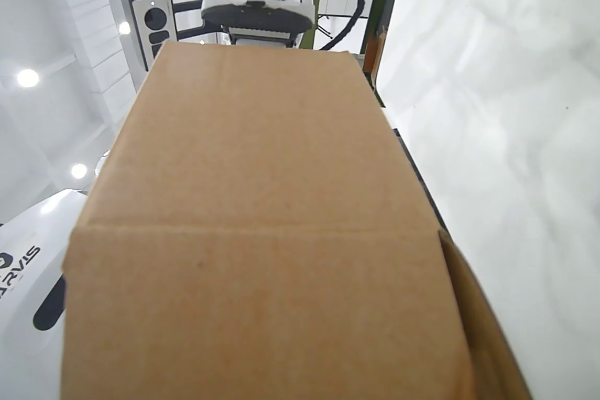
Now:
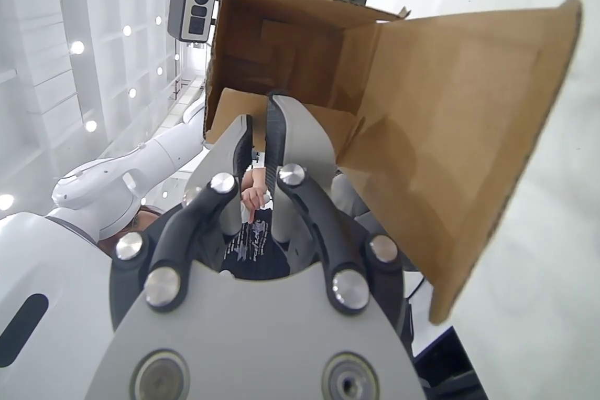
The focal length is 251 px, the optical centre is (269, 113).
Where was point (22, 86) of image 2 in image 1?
[82, 68]
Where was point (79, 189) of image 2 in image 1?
hidden
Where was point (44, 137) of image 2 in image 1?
[107, 112]
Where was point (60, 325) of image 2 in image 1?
hidden
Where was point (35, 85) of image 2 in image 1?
[94, 66]
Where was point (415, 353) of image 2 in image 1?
hidden
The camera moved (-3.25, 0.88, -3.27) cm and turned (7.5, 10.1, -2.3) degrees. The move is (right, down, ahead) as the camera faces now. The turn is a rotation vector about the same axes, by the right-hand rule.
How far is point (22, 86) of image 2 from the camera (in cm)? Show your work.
Match in image 1: (82, 68)
Lens distortion: too large to triangulate
Estimated depth: about 340.1 cm
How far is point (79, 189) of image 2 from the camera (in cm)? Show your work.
Match in image 1: hidden, so can't triangulate
Estimated depth: about 41.2 cm
